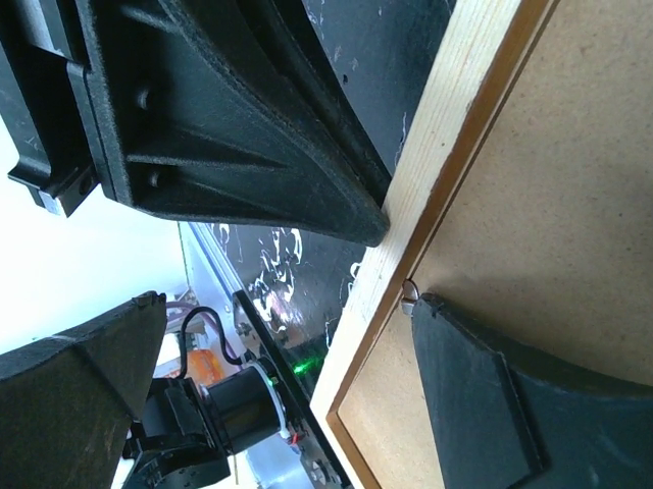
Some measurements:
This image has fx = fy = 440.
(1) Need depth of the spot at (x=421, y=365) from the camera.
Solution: 13.7cm
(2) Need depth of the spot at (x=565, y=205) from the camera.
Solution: 9.8cm
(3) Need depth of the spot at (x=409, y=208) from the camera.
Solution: 12.8cm
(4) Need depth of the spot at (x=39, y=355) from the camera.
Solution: 8.6cm
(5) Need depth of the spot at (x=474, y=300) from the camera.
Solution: 13.1cm
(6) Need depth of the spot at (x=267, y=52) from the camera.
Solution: 11.3cm
